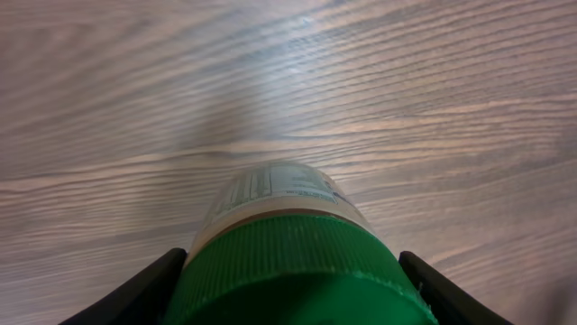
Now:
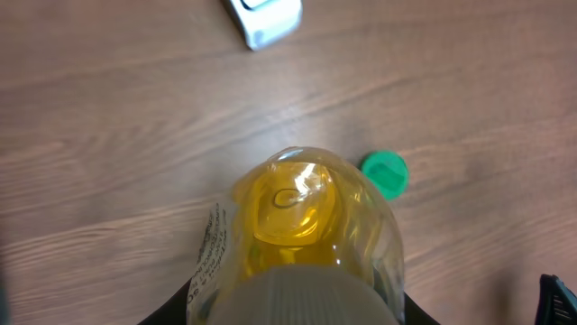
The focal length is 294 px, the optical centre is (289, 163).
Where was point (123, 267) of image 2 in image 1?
[42, 246]
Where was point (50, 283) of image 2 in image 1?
out of view
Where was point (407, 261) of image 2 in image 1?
[443, 258]
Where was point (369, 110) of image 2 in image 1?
[430, 33]
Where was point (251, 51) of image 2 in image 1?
out of view
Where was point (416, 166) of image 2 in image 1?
[485, 130]
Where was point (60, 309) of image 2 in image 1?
out of view
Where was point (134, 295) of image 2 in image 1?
[63, 282]
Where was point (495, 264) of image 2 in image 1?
[560, 269]
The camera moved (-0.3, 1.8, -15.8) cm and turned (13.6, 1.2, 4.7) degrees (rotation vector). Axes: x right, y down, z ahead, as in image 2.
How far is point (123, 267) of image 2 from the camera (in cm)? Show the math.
Same point in image 1: (42, 246)
Lens distortion: small
Without the rotation = (42, 246) rotated by (-13.6, -1.2, -4.7) degrees = (14, 355)
Parallax in x = 14 - 123 = -109 px
Pixels from centre = 14 - 289 = -275 px
Depth = (focal length * move right - pixels from centre * move ahead) / parallax = (294 * (-0.3) - (-275) * (-15.8)) / (-109) = (-88.2 - 4345) / (-109) = -4433.2 / (-109) = 40.7 cm
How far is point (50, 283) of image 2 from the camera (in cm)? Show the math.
Same point in image 1: out of view, so can't triangulate
Depth: about 38.8 cm
